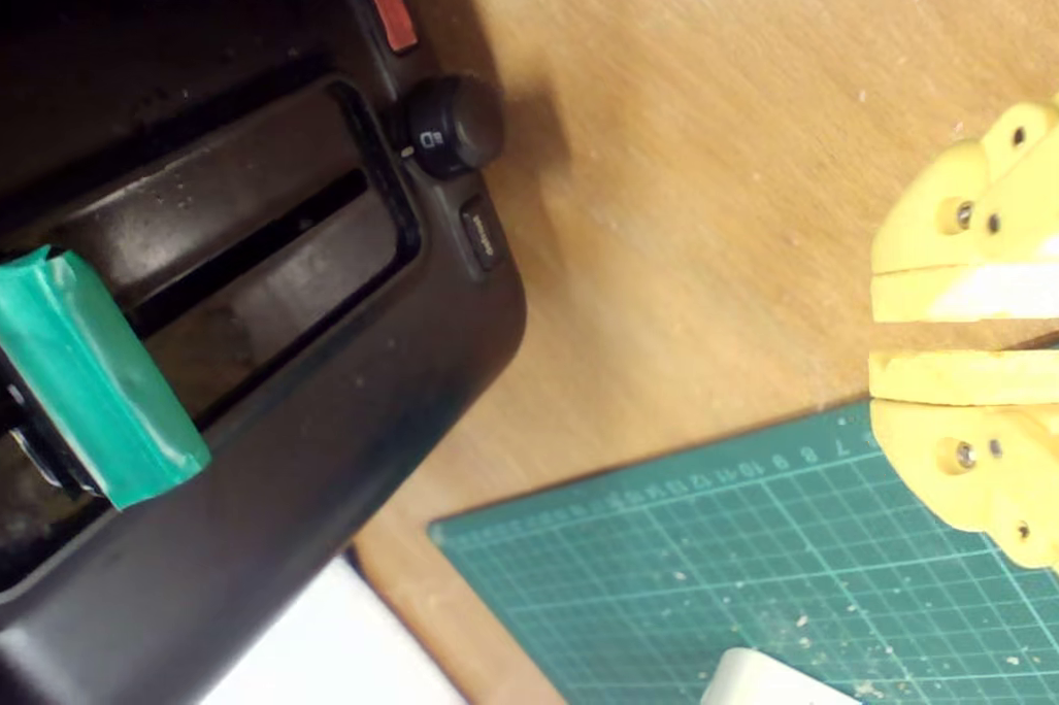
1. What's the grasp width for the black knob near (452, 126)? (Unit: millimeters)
38 millimeters
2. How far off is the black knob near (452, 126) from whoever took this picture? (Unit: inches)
10.7 inches
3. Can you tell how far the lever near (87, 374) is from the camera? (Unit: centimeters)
16.6 centimeters
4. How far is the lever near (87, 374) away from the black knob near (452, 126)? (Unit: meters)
0.157 meters
